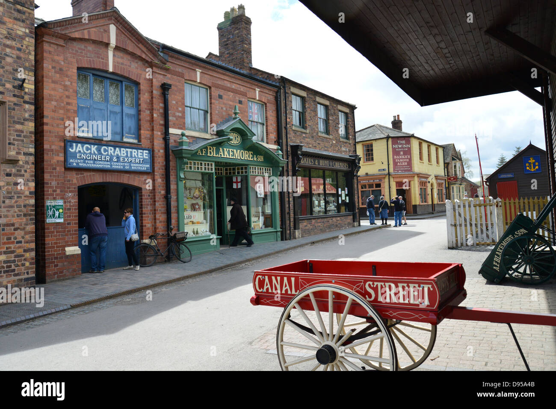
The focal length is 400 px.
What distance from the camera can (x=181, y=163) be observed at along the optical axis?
12852 mm

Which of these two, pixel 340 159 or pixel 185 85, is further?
pixel 340 159

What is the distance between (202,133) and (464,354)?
1157 centimetres

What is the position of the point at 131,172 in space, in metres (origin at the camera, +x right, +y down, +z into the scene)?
(-4.29, -0.95, 11.52)

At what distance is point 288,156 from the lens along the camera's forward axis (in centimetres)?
1811

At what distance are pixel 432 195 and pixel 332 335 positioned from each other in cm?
3902

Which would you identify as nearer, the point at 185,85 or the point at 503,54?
the point at 503,54

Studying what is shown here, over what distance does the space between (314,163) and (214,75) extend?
23.6 ft

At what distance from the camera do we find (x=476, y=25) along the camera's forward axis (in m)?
5.23

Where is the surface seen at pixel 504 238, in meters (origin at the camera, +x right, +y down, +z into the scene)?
(4.29, 0.65, 7.48)

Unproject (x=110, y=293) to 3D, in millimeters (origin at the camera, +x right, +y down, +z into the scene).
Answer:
(-3486, 1847, 8203)

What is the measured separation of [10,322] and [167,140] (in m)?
7.35

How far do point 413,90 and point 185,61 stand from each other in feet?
29.0

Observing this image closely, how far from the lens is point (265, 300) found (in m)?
3.78

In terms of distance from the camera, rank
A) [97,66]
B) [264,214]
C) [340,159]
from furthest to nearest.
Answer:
[340,159] > [264,214] > [97,66]

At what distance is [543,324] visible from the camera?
2.81 meters

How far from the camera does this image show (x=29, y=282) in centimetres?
870

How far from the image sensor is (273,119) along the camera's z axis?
57.9 feet

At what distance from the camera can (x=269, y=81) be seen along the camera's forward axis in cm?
1723

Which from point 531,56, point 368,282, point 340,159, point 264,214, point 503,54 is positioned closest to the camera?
point 368,282

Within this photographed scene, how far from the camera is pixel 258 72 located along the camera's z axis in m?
18.2

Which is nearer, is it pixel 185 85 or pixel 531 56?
pixel 531 56

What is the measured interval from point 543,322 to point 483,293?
14.8 ft
